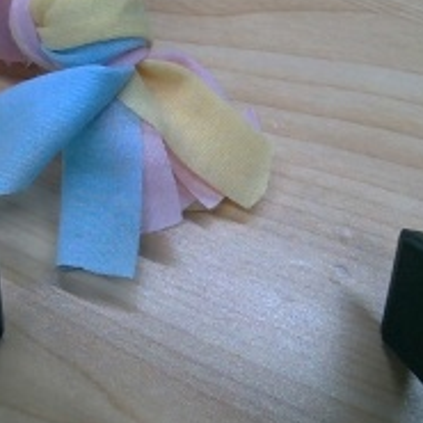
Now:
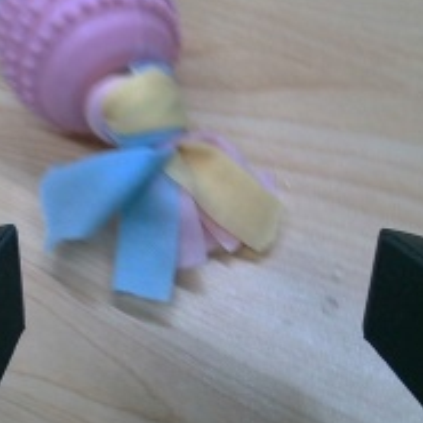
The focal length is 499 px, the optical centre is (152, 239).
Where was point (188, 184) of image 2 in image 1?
[153, 118]
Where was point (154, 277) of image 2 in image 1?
[112, 246]
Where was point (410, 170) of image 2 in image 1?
[420, 106]
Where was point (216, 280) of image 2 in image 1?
[193, 246]
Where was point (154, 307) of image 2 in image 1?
[114, 286]
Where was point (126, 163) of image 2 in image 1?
[68, 87]
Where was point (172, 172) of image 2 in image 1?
[132, 102]
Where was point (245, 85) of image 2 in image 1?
[215, 9]
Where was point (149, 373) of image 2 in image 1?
[111, 375]
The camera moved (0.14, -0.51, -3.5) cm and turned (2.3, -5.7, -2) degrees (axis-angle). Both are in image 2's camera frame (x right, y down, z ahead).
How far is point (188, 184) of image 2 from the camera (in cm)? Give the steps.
Same point in image 1: (153, 118)
Lens distortion: small
Without the rotation = (153, 118) rotated by (-2.3, 5.7, 2) degrees = (206, 139)
Shift in y = 139 - 184 = -45 px
Pixels from centre = 139 - 239 = -100 px
Depth = (focal length · move down - pixels from centre · move ahead) / shift = (499 · (-0.51) - (-100) · (-3.5)) / (-45) = (-254.49 - 350) / (-45) = -604.49 / (-45) = 13.4 cm
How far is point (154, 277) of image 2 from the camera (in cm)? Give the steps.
Same point in image 1: (112, 246)
Lens distortion: small
Without the rotation = (112, 246) rotated by (-2.3, 5.7, 2) degrees = (161, 265)
Shift in y = 265 - 277 = -12 px
Pixels from centre = 265 - 239 = 26 px
Depth = (focal length · move down - pixels from centre · move ahead) / shift = (499 · (-0.51) - 26 · (-3.5)) / (-12) = (-254.49 - (-91)) / (-12) = -163.49 / (-12) = 13.6 cm
